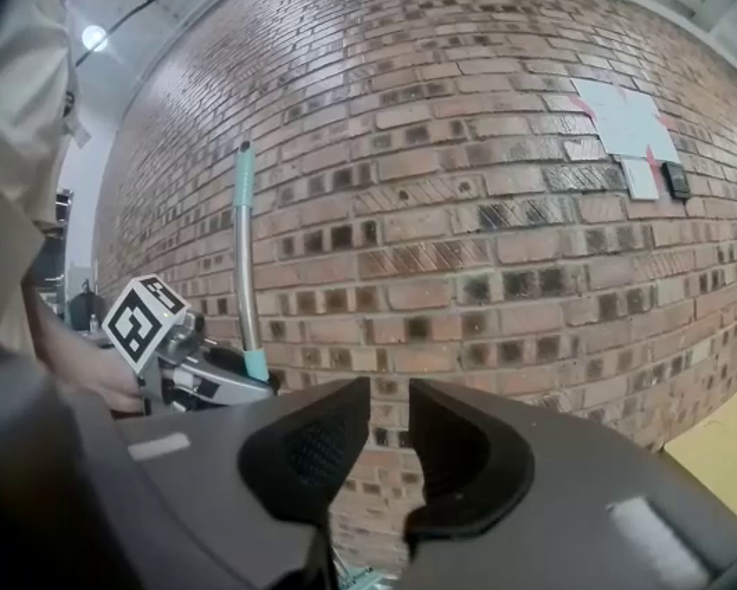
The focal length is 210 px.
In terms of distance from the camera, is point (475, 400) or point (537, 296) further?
point (537, 296)

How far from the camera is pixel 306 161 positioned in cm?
41.8

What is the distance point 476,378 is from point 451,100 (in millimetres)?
548

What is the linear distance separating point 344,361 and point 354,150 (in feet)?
1.433

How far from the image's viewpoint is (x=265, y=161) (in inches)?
18.08

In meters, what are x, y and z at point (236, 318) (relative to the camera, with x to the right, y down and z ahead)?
(-0.353, 0.067, 0.521)

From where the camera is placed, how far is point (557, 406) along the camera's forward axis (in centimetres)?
28.5

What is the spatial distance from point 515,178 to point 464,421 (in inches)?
15.74

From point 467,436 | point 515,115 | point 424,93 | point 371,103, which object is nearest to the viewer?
point 467,436

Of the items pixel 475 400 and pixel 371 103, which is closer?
pixel 475 400

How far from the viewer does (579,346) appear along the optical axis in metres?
0.267

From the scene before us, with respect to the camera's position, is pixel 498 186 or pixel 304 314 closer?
pixel 498 186

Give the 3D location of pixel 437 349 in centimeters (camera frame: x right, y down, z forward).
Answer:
(12.2, 9.8, 35.6)

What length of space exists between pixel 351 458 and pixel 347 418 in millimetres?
29

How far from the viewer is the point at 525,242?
0.290 metres

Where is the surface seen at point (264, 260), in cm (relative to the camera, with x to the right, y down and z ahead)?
(-24.9, -7.9, 47.3)

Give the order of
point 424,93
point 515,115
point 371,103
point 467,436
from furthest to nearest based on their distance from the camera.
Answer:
point 371,103 → point 424,93 → point 515,115 → point 467,436

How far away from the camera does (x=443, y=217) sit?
0.334 metres

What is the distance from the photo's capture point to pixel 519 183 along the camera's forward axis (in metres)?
0.281

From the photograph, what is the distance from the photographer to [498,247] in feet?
1.008

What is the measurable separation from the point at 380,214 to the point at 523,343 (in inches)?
13.76

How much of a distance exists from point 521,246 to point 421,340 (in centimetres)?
24.1

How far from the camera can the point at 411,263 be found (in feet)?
1.181
